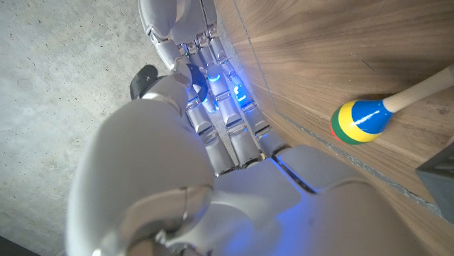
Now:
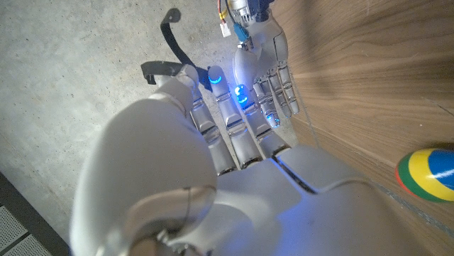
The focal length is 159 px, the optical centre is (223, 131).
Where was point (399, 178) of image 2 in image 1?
[331, 129]
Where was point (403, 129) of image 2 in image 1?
[337, 85]
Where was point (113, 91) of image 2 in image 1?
[39, 62]
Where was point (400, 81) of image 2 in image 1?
[335, 38]
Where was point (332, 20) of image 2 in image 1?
out of view
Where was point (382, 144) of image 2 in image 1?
[323, 101]
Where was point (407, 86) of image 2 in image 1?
[340, 43]
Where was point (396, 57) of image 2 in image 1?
[332, 13]
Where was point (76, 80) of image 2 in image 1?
out of view
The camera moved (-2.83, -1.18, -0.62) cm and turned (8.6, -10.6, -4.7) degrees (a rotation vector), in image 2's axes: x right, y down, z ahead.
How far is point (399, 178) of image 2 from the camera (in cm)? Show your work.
In image 1: (331, 129)
Lens distortion: small
Without the rotation = (331, 129) rotated by (-8.6, 10.6, 4.7) degrees = (382, 167)
Parallax in x = 382 - 399 = -17 px
Pixels from centre = 382 - 223 = 159 px
Depth = (focal length * move right - pixels from centre * move ahead) / parallax = (159 * (-2.83) - 159 * (-0.62)) / (-17) = (-449.97 - (-98.58)) / (-17) = -351.39 / (-17) = 20.7 cm
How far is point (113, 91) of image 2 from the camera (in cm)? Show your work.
In image 1: (39, 62)
Lens distortion: small, but non-square pixels can throw off triangulation
Estimated depth: about 76.9 cm
